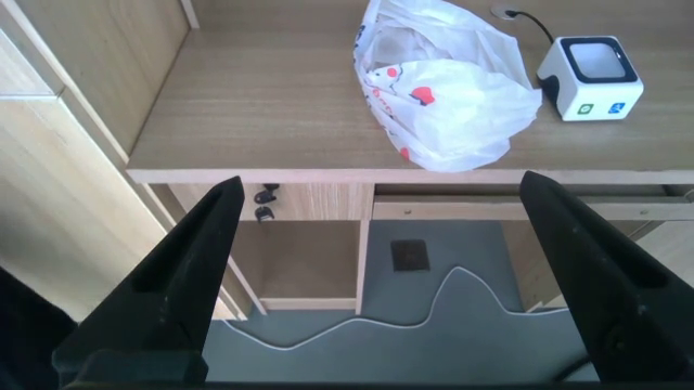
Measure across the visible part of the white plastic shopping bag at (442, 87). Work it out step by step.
Actual size ≈ 24.2 cm
Endpoints: (356, 37), (517, 131)
Size in the image = √((517 − 356)² + (131 − 37)²) = 186 px
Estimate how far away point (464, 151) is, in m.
0.407
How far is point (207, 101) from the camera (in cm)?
51.2
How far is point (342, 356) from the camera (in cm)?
95.3
